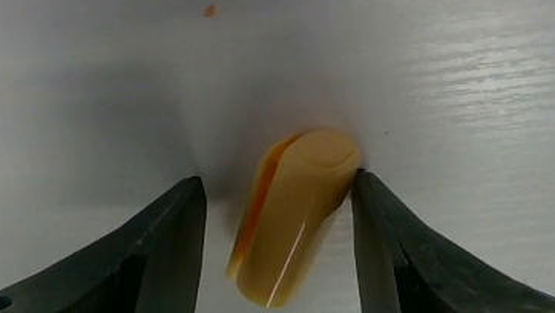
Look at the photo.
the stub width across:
1.9cm
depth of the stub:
14.2cm
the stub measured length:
4.6cm
